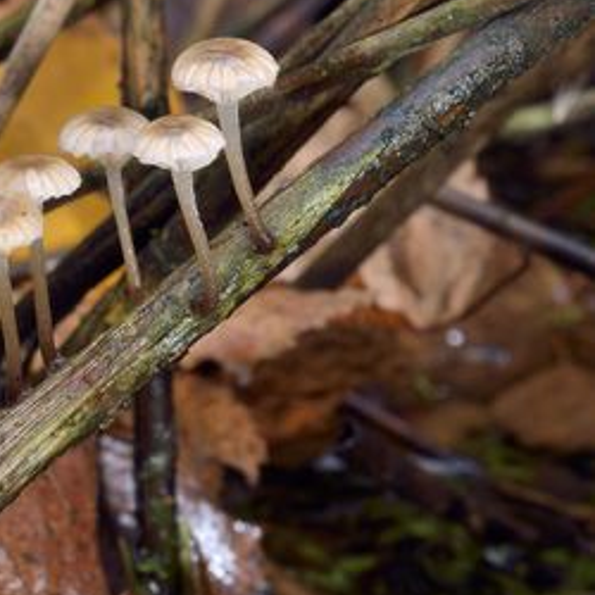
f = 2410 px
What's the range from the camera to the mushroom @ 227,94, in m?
0.208m from the camera.

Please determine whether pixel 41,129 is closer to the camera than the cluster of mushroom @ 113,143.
no

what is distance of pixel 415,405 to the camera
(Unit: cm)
I'd estimate 34.5cm.

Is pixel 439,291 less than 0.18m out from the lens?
no

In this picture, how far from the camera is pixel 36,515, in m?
Around 0.266m.

